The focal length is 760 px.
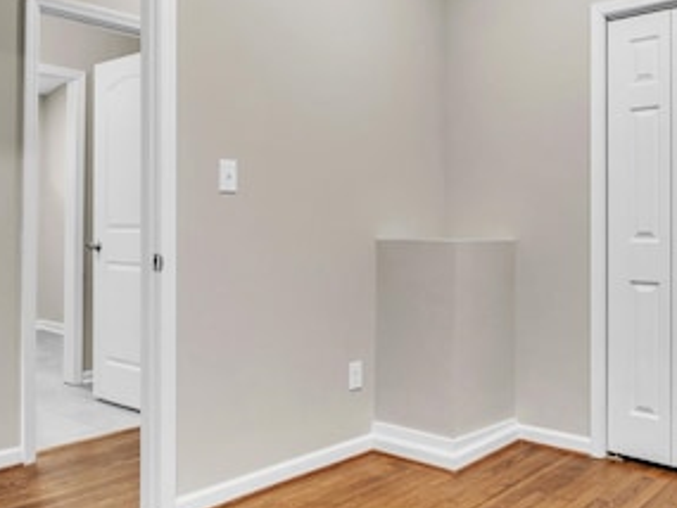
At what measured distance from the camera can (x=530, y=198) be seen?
341 centimetres

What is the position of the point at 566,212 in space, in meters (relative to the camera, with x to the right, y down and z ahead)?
(1.02, -0.19, 3.29)

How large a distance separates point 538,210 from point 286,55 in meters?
1.31

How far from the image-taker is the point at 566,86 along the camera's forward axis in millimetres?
3268

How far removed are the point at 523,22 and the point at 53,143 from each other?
5.01 metres

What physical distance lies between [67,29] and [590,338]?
3572mm

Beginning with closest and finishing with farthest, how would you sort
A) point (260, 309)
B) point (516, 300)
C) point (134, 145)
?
point (260, 309), point (516, 300), point (134, 145)

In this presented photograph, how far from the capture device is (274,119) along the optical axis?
296 cm

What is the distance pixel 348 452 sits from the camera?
332 centimetres

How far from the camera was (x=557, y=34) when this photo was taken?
329 cm

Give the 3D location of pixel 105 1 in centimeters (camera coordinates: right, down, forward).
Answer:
(-109, -121, 378)

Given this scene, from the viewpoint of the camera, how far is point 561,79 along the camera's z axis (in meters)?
3.28

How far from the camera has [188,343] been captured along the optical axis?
2710 mm

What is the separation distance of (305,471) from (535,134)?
1770 millimetres

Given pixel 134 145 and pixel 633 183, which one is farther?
pixel 134 145

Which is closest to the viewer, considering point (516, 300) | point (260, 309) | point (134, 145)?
point (260, 309)

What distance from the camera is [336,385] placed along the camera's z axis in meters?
3.27

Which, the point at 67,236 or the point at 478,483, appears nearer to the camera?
the point at 478,483

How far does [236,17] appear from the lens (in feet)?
9.25

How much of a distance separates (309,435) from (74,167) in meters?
2.60

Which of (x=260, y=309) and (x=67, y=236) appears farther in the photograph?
(x=67, y=236)

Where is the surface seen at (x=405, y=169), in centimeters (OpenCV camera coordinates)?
(32, -40, 353)

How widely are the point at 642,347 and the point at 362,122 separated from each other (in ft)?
5.08
